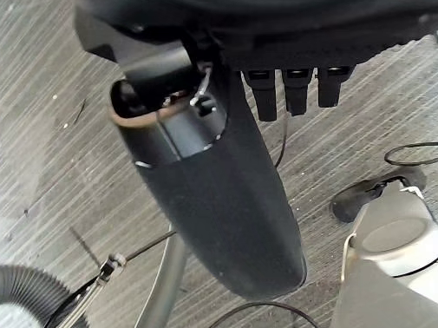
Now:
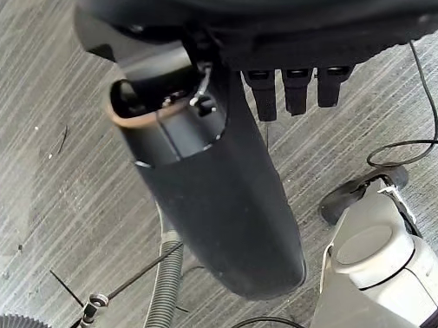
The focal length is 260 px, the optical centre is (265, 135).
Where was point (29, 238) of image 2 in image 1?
[36, 203]
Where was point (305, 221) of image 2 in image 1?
[314, 216]
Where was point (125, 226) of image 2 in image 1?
[133, 202]
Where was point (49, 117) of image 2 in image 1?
[69, 87]
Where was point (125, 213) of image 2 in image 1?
[134, 189]
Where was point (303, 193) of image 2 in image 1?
[316, 188]
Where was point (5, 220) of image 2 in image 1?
[14, 184]
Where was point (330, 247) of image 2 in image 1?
[351, 237]
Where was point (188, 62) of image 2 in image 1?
on the gripper
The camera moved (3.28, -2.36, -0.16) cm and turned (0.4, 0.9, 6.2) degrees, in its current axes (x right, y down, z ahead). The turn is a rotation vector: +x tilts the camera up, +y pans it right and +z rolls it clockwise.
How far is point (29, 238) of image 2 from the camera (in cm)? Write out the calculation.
In image 1: (36, 203)
Lens distortion: small
With the camera's turn undone = (36, 203) rotated by (-0.4, -0.9, -6.2) degrees = (37, 231)
Parallax in x = 37 − 29 = 8 px, too small to triangulate
Depth ≈ 89.6 cm
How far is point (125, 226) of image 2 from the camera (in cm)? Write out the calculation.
In image 1: (133, 202)
Lens distortion: small
With the camera's turn undone = (133, 202) rotated by (-0.4, -0.9, -6.2) degrees = (136, 219)
Parallax in x = 136 − 125 = 11 px
Pixels from centre = 136 − 265 = -129 px
Depth = (focal length × move right − pixels from centre × move ahead) / parallax = (260 × 3.28 − (-129) × (-0.16)) / 11 = (852.8 − 20.64) / 11 = 832.16 / 11 = 75.7 cm
